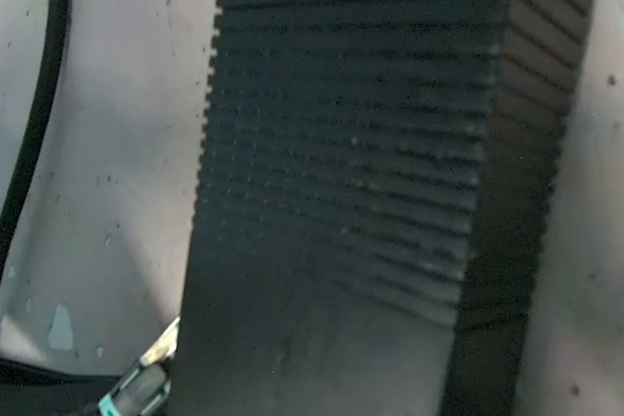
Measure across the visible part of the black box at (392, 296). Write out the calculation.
Physical size ≈ 6.5 cm
Edge pixels: (187, 269), (526, 314)
Size in the image = sqrt((526 - 187)^2 + (314 - 269)^2) = 342 px
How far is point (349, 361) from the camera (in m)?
0.09
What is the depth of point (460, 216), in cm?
7.6
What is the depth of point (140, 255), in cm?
17.5
